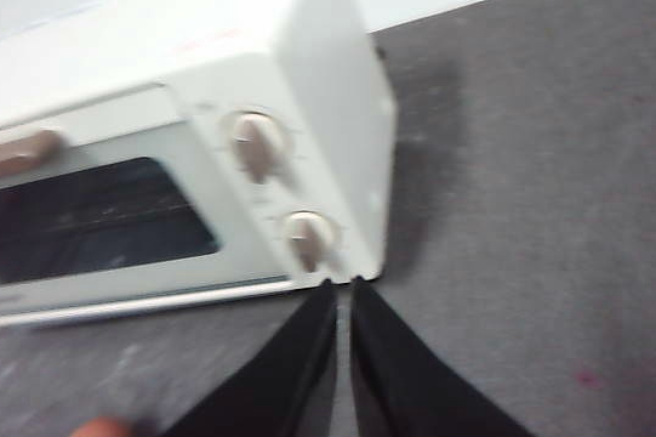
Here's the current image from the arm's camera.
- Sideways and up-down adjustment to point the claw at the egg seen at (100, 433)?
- left: 5.8in, down: 7.9in
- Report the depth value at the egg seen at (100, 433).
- 13.1in
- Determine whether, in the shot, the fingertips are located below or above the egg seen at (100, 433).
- above
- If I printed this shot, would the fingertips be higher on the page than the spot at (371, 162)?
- no
